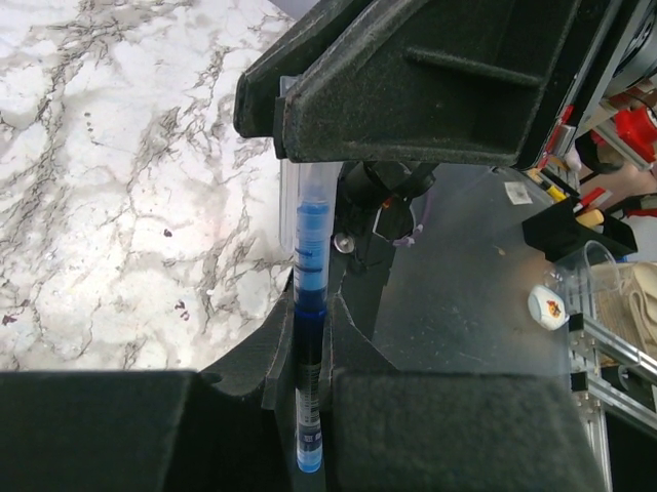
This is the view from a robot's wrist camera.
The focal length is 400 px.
Point [447, 402] and point [131, 358]: distance?
(A) 0.203 metres (B) 0.106 metres (C) 0.390 metres
C
Point [625, 123] and point [529, 58]: distance?
(A) 1.410 metres (B) 0.941 metres
A
Less than 0.5 metres from the camera: is that where point [106, 346] is?
(A) Yes (B) No
A
Nearer to camera: point [447, 402], or point [528, 130]?
(A) point [528, 130] (B) point [447, 402]
B
Is point [625, 123] out past 3 metres from the camera?
(A) No (B) Yes
A
Along the viewing direction, how far away is point [529, 58]?
(A) 0.055 metres (B) 0.435 metres (C) 0.218 metres (D) 0.110 metres
D
Which is the more distant of point [131, 358] and point [485, 265]?
(A) point [485, 265] (B) point [131, 358]
A
How far off is point [485, 265] from point [106, 346]?
(A) 0.553 metres (B) 0.367 metres
A
